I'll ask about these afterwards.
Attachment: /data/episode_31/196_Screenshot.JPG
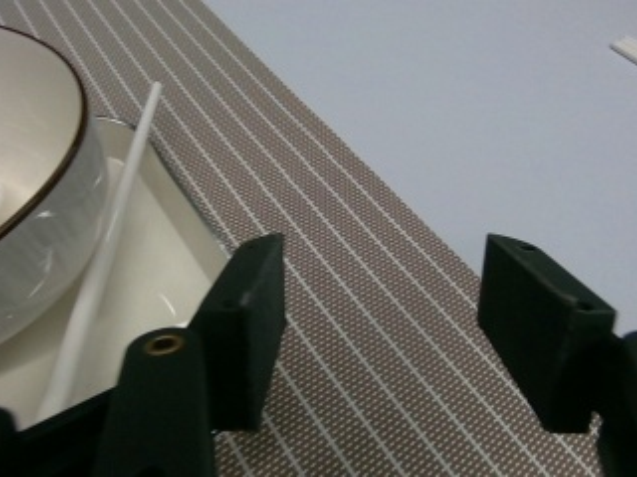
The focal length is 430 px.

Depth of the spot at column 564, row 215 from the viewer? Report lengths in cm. Approximately 20.6 cm
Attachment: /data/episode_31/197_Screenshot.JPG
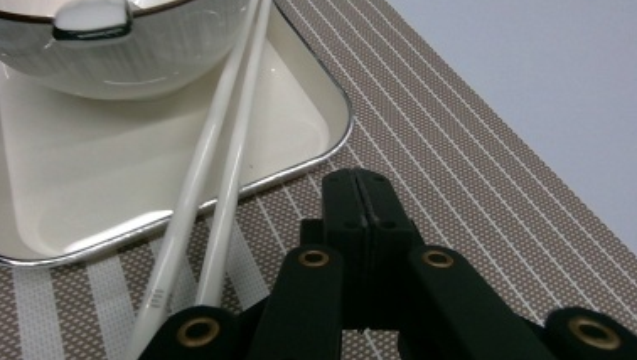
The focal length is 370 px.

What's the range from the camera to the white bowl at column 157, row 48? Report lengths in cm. Approximately 12.6 cm
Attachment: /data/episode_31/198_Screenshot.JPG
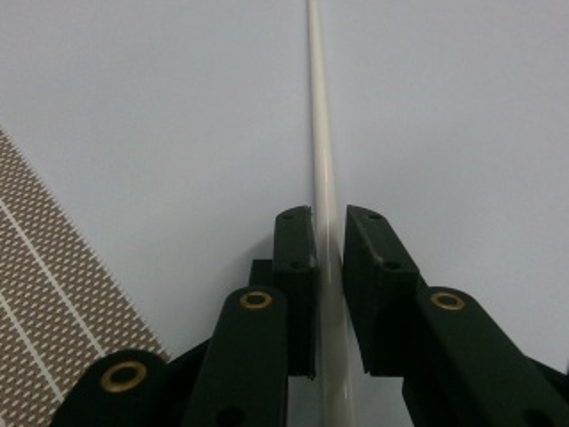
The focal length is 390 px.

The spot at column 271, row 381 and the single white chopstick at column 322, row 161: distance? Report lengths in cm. Approximately 9.2 cm
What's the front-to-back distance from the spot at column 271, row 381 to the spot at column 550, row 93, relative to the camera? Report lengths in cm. Approximately 9.8 cm
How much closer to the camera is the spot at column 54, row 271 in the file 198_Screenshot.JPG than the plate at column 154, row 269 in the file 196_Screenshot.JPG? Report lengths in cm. 5.7 cm
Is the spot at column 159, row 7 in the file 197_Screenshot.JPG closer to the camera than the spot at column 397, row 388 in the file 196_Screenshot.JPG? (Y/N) Y
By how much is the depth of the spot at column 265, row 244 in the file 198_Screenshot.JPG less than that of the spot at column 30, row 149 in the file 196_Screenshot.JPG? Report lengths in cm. 3.6 cm
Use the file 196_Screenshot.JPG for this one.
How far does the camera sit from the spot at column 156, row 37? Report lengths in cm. Approximately 27.0 cm
